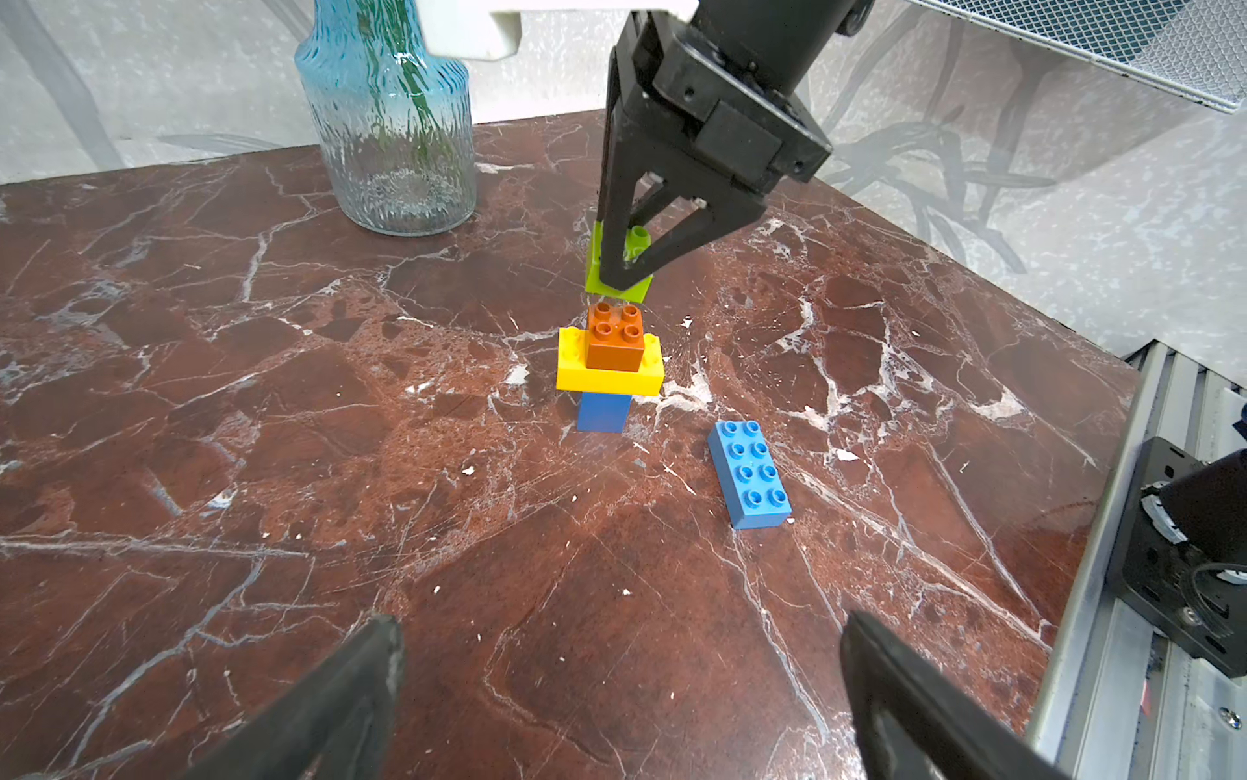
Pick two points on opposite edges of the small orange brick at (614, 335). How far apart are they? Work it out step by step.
True size ≈ 3.1 cm
Edges: (588, 334), (643, 338)
Size in the image = √((643 − 588)² + (338 − 334)²) = 55 px
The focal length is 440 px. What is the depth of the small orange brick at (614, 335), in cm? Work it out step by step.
Distance = focal length × true size / size in the image = 440 × 3.1 / 55 = 24.8 cm
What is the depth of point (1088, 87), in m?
0.48
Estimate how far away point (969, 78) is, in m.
0.55
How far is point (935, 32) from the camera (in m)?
0.56
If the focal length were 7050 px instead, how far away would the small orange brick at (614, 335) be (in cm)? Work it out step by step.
Distance = focal length × true size / size in the image = 7050 × 3.1 / 55 = 397.4 cm
